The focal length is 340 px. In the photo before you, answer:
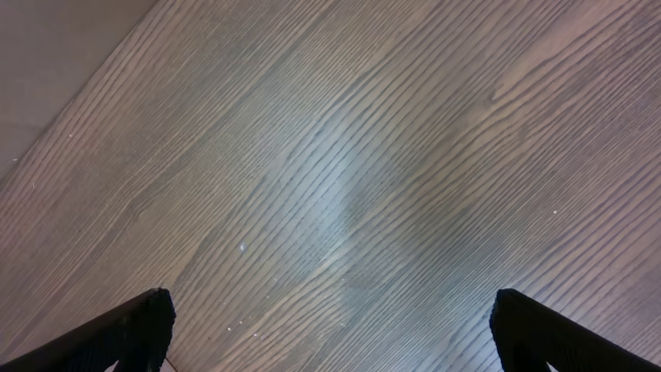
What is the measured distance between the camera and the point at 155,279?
428 mm

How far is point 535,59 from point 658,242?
23.5 cm

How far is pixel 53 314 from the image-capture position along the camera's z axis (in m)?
0.447

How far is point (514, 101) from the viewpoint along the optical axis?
370mm

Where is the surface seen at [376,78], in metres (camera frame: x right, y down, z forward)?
(0.057, -0.124, 0.388)

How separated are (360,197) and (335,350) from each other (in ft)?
0.612

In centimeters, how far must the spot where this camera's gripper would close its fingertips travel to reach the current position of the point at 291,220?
31.2

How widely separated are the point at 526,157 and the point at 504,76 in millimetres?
93

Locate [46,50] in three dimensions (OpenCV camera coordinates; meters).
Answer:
(-0.302, -0.145, 0.358)

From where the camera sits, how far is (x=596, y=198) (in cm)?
36.1

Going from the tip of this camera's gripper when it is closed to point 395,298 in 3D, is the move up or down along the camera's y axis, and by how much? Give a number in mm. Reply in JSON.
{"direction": "down", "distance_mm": 98}

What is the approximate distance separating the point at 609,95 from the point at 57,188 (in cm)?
67.8

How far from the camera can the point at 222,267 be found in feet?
1.365

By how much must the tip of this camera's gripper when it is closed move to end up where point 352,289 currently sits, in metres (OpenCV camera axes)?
(0.030, 0.090, 0.302)

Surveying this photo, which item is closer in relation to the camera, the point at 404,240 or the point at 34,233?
the point at 404,240

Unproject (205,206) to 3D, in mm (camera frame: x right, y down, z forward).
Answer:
(-153, 27, 418)

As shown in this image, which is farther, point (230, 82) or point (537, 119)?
point (230, 82)

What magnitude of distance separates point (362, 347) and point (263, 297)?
0.132 metres

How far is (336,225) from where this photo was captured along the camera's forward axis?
1.304 feet

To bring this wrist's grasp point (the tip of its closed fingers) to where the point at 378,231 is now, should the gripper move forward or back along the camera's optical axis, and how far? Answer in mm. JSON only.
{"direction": "forward", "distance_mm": 297}

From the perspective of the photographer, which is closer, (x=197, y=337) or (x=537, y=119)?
(x=537, y=119)

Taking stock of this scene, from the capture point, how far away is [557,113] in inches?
14.35

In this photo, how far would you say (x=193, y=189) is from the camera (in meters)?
0.419

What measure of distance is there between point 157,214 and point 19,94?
0.650 ft

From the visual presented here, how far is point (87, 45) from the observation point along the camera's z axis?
0.391 meters
